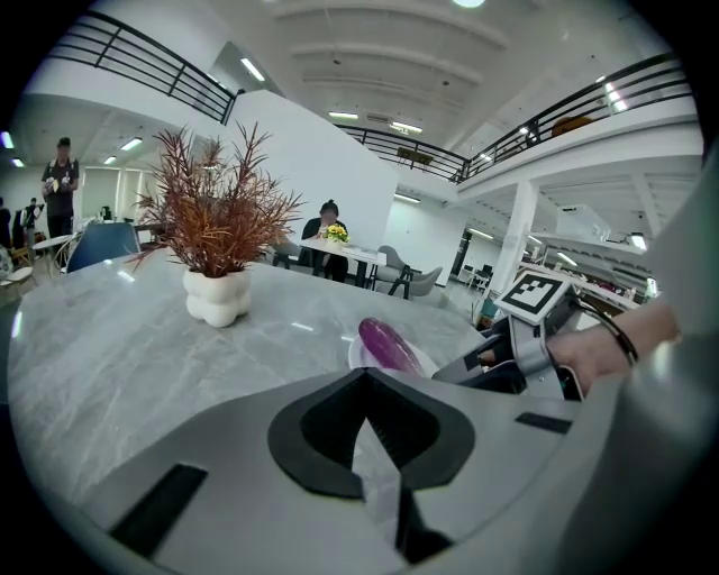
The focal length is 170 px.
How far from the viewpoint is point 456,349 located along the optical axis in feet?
1.081

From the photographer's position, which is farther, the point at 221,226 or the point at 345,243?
the point at 345,243

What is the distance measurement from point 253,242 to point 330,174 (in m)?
3.174

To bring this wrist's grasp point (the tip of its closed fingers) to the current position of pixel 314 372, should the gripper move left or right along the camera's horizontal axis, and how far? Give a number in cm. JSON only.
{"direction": "left", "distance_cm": 7.0}

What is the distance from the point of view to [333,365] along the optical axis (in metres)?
0.224

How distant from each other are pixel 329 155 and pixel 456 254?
4.971m

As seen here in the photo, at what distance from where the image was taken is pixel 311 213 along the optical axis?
9.350 ft

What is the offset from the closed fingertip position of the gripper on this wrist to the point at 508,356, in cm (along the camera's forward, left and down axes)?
(3.5, -15.5, 2.4)

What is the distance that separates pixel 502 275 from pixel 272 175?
4.282 m

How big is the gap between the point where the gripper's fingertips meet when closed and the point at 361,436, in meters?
0.103

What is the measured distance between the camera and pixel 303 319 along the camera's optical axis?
31.1 centimetres

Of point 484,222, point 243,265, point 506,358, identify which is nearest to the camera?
point 506,358

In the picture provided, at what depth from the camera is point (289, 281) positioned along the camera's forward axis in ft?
1.502

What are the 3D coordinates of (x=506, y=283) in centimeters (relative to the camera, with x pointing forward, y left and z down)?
(204.7, -212.8, -4.6)

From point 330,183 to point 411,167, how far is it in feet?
8.790

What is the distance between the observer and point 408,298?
1.390 meters

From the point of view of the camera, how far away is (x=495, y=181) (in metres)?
2.402

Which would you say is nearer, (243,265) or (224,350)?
(224,350)

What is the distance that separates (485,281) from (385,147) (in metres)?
5.359

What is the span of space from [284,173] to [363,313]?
3.441 metres

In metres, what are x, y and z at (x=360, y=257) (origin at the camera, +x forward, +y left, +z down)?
(1.139, 0.007, -0.197)

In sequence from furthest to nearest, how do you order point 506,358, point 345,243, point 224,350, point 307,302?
1. point 345,243
2. point 307,302
3. point 224,350
4. point 506,358

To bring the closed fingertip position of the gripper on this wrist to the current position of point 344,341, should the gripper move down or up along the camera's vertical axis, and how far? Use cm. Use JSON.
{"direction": "down", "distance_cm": 4.1}

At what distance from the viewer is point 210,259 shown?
0.578ft

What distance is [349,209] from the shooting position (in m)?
2.838

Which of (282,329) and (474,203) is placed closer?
(282,329)

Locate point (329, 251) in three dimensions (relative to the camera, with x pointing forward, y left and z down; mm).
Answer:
(1155, 218, -249)
